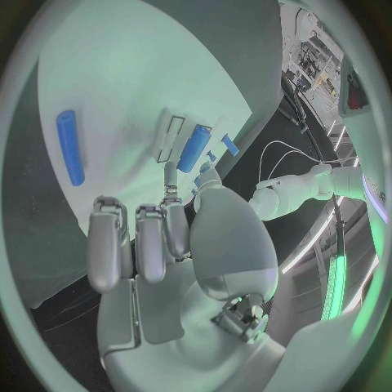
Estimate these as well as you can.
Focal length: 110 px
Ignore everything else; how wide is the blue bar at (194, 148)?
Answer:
0.8 in
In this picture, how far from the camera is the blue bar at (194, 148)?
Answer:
5.6 in
